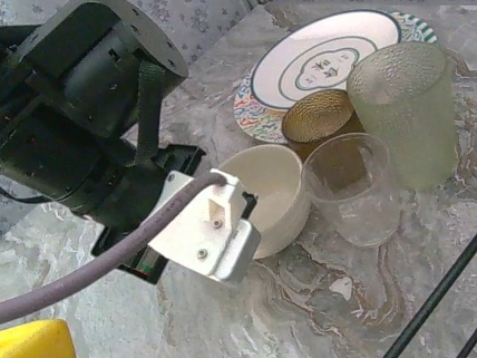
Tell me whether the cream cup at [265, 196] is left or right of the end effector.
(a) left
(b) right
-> a
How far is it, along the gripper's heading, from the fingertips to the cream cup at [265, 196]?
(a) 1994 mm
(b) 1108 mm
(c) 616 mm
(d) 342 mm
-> d
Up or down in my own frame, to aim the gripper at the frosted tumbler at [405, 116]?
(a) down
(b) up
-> a
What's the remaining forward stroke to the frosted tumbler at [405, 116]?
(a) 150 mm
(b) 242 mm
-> b
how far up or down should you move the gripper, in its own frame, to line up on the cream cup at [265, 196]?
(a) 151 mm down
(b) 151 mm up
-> a
